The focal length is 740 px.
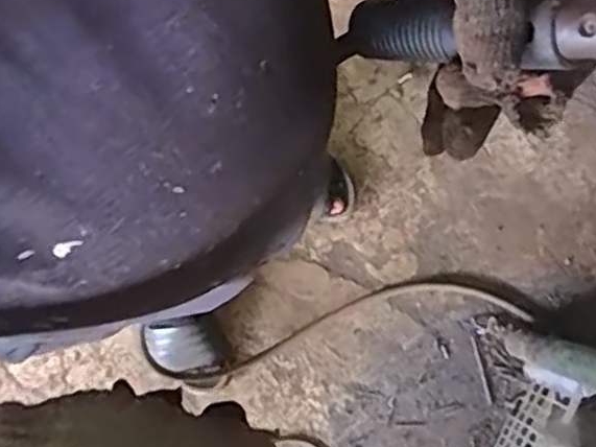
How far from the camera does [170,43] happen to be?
241 mm

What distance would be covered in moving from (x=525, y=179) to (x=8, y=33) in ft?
3.814

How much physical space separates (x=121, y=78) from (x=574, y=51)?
18.7 centimetres

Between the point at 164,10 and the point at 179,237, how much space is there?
9.8 centimetres

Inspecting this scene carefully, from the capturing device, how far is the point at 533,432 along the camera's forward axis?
1088mm

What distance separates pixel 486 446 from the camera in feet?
4.001

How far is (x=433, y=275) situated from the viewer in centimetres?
125.6

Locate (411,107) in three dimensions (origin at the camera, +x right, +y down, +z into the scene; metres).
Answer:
(0.207, -0.208, 1.293)

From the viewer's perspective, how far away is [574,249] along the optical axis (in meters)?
1.254

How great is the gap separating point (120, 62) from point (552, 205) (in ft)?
3.758

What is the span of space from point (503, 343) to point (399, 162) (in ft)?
1.159

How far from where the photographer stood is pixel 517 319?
4.031ft

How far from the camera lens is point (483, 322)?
124.1 centimetres

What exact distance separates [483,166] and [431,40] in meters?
0.955

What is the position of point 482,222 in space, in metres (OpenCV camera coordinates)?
(0.327, -0.002, 1.271)

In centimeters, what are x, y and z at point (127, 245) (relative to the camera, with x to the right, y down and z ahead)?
(-6.3, 0.8, 29.0)

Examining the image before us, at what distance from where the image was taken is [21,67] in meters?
0.218

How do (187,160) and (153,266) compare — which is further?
(153,266)

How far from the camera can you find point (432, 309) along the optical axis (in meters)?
1.251
